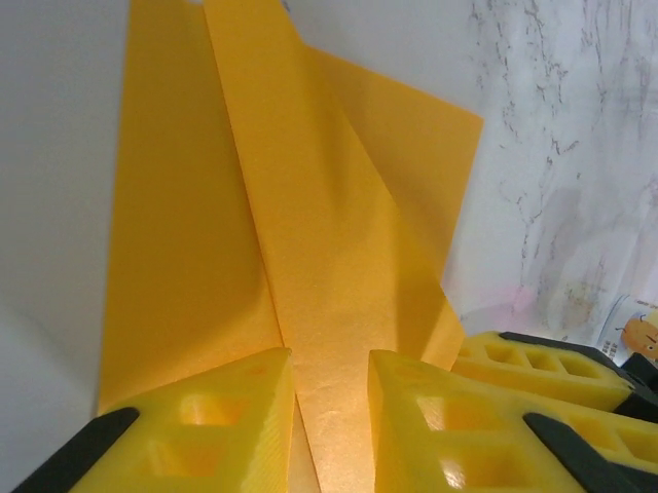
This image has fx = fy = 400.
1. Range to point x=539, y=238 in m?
0.182 meters
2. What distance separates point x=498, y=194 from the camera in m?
0.143 meters
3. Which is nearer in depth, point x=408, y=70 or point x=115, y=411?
Point x=115, y=411
